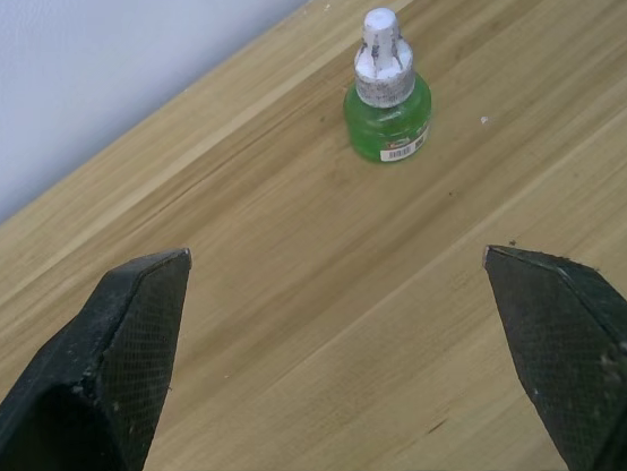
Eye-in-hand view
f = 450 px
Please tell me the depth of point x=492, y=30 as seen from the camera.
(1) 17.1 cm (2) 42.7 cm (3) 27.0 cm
3
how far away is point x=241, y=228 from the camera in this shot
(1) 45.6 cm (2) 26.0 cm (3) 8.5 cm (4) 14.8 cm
2
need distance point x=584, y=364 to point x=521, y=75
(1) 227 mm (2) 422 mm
1
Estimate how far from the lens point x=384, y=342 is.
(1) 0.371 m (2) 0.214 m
2
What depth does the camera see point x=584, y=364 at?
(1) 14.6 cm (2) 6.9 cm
2
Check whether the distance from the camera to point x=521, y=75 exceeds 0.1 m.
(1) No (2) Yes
2
